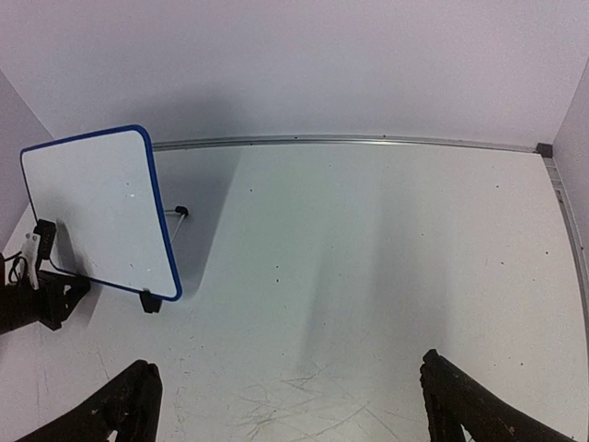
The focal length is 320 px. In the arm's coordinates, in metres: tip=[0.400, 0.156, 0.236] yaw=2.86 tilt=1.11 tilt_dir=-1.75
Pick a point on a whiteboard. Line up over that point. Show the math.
Whiteboard: pixel (90, 183)
Spot straight below the gripper: (338, 408)
Gap right in the image ≈ -0.253 m
Gap up in the image ≈ 0.215 m
Image right, in the arm's axes = (cos(yaw), sin(yaw)) = (cos(2.86), sin(2.86)) = (-0.961, 0.278)
Image up, in the arm's axes = (-sin(yaw), cos(yaw)) = (-0.278, -0.961)
Move = gap right * image right + gap up * image up = -0.253 * (-0.961, 0.278) + 0.215 * (-0.278, -0.961) = (0.183, -0.277) m
Goal = tip + move = (0.400, 0.156) + (0.183, -0.277) = (0.583, -0.121) m
Length of the move = sqrt(0.183^2 + (-0.277)^2) = 0.332 m
Lined up to begin with (within 0.02 m)? 0.332 >= 0.02, so no
